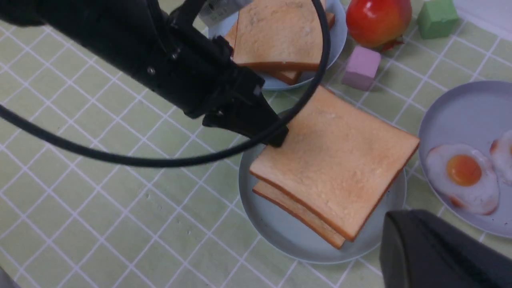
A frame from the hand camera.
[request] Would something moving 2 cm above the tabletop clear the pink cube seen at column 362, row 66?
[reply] No
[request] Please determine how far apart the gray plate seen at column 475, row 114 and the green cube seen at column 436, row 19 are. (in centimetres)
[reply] 13 cm
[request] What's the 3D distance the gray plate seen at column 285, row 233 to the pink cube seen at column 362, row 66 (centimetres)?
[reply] 22 cm
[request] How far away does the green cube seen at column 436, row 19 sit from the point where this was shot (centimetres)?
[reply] 46 cm
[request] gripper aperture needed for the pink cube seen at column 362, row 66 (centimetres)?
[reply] 4 cm
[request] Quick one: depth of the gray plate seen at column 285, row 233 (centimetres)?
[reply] 41 cm
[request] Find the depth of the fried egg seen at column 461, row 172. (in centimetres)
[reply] 41 cm
